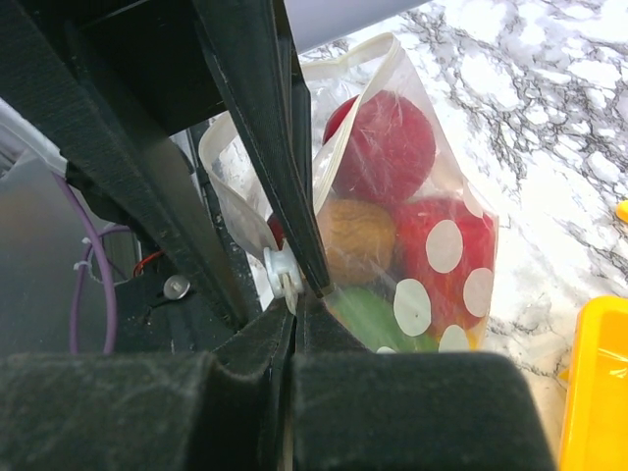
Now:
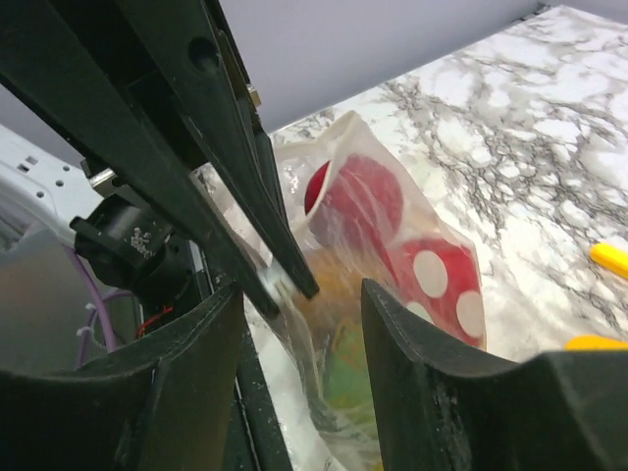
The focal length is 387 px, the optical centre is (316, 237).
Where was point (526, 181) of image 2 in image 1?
[554, 128]
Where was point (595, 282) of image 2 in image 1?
[617, 240]
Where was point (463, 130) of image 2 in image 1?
[490, 68]
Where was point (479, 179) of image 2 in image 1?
[503, 124]
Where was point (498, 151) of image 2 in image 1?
[527, 94]
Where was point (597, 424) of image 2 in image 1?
on the gripper
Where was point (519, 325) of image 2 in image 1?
[533, 281]
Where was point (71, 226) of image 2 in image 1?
[61, 154]
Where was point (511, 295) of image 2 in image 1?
[527, 250]
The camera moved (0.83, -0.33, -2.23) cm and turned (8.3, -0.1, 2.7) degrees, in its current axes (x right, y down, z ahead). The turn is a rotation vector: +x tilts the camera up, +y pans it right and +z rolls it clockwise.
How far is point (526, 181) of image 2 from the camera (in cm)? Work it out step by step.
In image 1: (554, 128)
Lens distortion: small
Without the rotation = (554, 128) rotated by (-8.3, 0.1, -2.7) degrees = (544, 176)
Disparity in x = 544 − 526 = 18 px
Pixels from centre = 544 − 316 = 228 px
Depth = (focal length × move right − pixels from centre × move ahead) ÷ disparity = (387 × 0.83 − 228 × (-2.23)) ÷ 18 = (321.21 − (-508.44)) ÷ 18 = 829.65 ÷ 18 = 46.1 cm
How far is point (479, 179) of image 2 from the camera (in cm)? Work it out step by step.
In image 1: (503, 124)
Lens distortion: small
Without the rotation = (503, 124) rotated by (-8.3, 0.1, -2.7) degrees = (494, 174)
Disparity in x = 494 − 479 = 15 px
Pixels from centre = 494 − 316 = 178 px
Depth = (focal length × move right − pixels from centre × move ahead) ÷ disparity = (387 × 0.83 − 178 × (-2.23)) ÷ 15 = (321.21 − (-396.94)) ÷ 15 = 718.15 ÷ 15 = 47.9 cm
